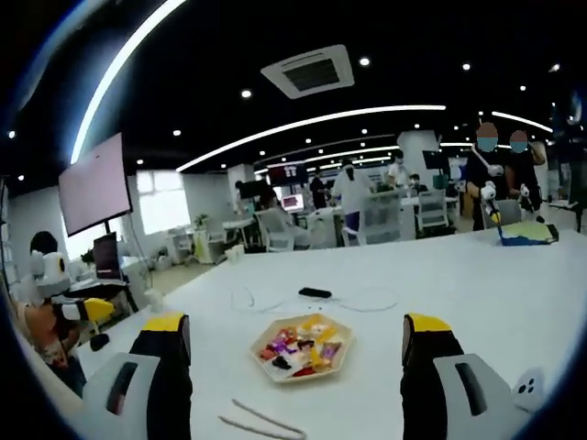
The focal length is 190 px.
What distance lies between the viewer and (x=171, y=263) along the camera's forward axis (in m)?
4.18

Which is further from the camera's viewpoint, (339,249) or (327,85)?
(327,85)

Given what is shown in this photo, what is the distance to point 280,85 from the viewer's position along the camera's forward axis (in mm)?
1979

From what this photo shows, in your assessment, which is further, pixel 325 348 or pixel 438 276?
pixel 438 276

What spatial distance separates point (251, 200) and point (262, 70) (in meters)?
3.12

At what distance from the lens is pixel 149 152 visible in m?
3.16

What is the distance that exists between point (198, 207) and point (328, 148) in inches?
175.15

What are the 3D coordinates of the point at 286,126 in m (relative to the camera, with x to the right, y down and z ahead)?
(-0.218, -2.158, 3.763)

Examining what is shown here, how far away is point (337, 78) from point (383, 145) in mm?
3704

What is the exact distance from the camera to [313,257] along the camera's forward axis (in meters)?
1.02

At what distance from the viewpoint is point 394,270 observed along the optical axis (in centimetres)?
65.7

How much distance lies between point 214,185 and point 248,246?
137.77 inches

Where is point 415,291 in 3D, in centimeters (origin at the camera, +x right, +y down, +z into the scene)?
(36.2, 19.5, 48.9)

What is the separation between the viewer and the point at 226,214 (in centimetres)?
672.8

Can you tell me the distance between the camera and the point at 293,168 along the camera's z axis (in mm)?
2964

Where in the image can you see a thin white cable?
(367, 310)

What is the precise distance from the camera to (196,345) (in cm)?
40.3
